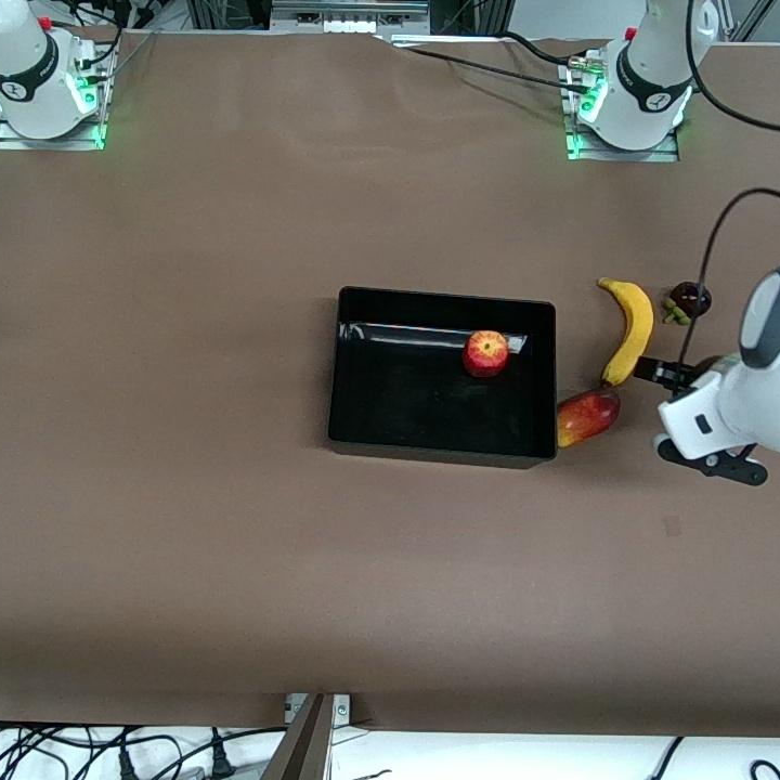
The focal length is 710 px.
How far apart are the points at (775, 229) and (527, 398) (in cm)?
54.8
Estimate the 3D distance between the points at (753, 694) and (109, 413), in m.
1.012
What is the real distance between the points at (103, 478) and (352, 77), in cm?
83.5
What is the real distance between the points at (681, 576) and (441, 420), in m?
0.409
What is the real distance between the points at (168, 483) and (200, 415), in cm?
11.6
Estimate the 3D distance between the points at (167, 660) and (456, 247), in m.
0.786
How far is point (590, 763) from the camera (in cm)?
95.0
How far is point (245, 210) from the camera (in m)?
1.217
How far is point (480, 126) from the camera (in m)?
1.267
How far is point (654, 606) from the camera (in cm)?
100.9
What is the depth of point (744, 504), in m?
1.056
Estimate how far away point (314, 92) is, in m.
1.288
